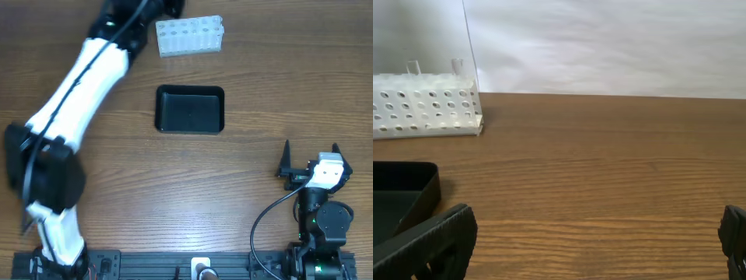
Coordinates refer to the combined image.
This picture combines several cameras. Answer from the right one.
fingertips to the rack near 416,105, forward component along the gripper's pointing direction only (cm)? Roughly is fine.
About 28 cm.
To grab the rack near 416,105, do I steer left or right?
Left for the rack near 416,105.
